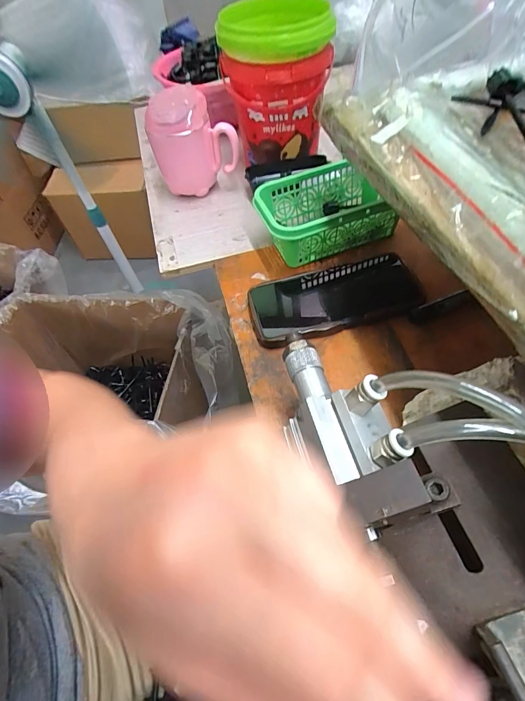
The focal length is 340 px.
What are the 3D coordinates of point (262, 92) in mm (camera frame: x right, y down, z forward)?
(2, -290, 425)

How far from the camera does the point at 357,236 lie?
38.9 centimetres

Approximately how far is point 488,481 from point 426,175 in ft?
0.617

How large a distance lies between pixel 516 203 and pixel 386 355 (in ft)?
0.529

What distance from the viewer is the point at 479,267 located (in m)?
0.172

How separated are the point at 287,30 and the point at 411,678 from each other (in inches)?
19.93

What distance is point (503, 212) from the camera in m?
0.173

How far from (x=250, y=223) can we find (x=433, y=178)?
0.267 meters

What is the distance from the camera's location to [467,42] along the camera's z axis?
0.322m

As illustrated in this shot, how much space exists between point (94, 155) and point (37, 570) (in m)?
1.504

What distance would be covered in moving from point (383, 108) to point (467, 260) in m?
0.159

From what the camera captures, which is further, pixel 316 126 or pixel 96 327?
pixel 96 327

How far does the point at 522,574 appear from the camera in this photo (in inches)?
6.20

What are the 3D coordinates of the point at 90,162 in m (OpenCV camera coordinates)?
(-0.658, -0.710, 1.439)

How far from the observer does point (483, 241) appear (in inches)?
6.91

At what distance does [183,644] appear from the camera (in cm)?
7.1

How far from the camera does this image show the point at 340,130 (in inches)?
11.65

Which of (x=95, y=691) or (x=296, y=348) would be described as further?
(x=95, y=691)

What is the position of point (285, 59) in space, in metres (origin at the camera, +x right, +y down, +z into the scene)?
(0.026, -0.307, 0.401)

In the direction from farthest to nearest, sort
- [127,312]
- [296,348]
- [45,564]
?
1. [127,312]
2. [45,564]
3. [296,348]

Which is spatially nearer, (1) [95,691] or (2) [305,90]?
(1) [95,691]

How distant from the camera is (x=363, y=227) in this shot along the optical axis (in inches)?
14.92

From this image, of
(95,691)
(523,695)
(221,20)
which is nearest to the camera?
(523,695)
